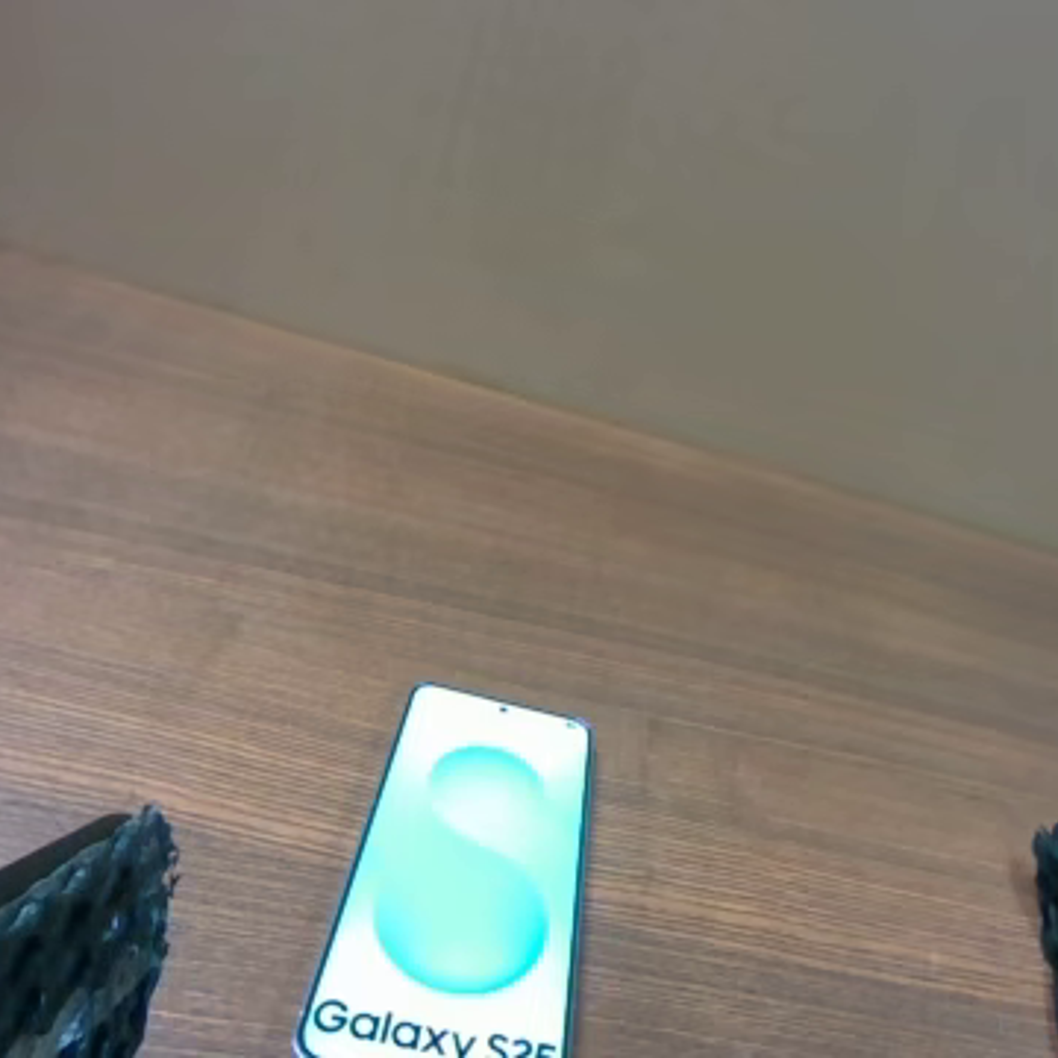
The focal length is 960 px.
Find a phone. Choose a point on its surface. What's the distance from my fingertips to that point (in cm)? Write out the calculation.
Where the fingertips would meet: at (612, 868), depth ≈ 9.5 cm
Phone: at (448, 968), depth ≈ 26.1 cm
Forward = object depth - fingertip depth = 26.1 - 9.5 = 16.6 cm
Right of the fingertips ≈ -4.7 cm
Down from the fingertips ≈ 8.6 cm
Total distance = √(forward² + right² + down²) = √(16.6² + (-4.7)² + 8.6²) = 19.3 cm
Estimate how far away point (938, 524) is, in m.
0.664
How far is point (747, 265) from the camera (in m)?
0.585
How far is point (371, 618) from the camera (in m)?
0.389
